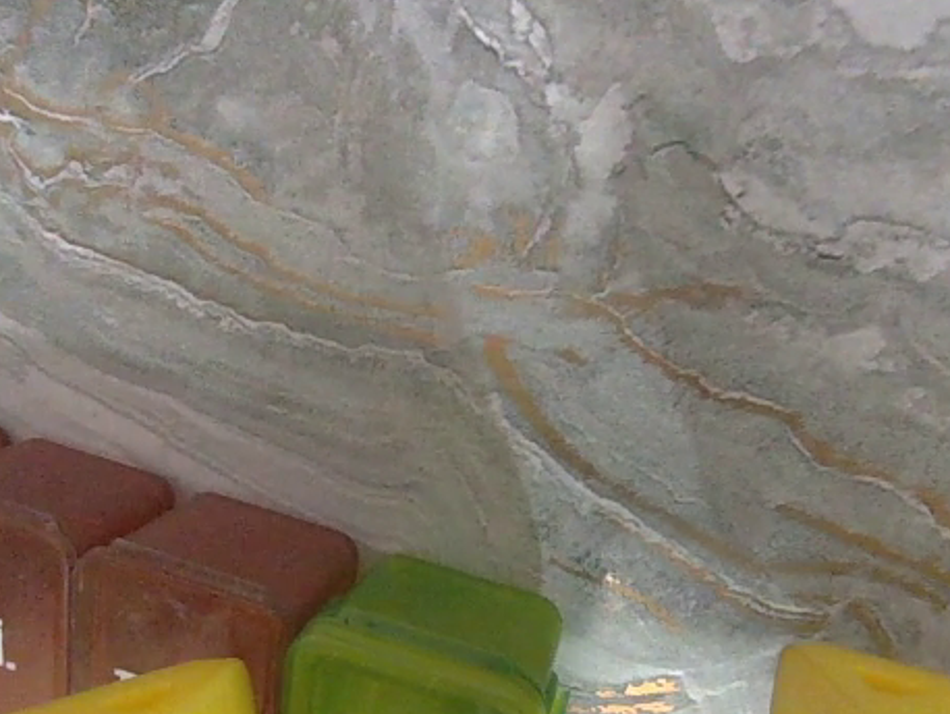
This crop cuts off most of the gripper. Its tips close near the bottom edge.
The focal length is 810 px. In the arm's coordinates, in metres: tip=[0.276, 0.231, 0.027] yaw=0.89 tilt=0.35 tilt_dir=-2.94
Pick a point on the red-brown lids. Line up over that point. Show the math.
Red-brown lids: pixel (34, 582)
Going straight down, the gripper lands at: (511, 691)
Offset right in the picture: about -0.057 m
Offset up in the picture: about 0.012 m
Picture right, in the arm's axes = (cos(yaw), sin(yaw)) = (cos(0.89), sin(0.89)) = (0.629, 0.777)
Picture up, in the arm's axes = (-sin(yaw), cos(yaw)) = (-0.777, 0.629)
Move = offset right * picture right + offset up * picture up = -0.057 * (0.629, 0.777) + 0.012 * (-0.777, 0.629) = (-0.045, -0.037) m
Target = tip + move = (0.276, 0.231) + (-0.045, -0.037) = (0.231, 0.194) m
Length of the move = sqrt((-0.045)^2 + (-0.037)^2) = 0.058 m
Already lined up (within 0.02 m)? 0.058 >= 0.02, so no
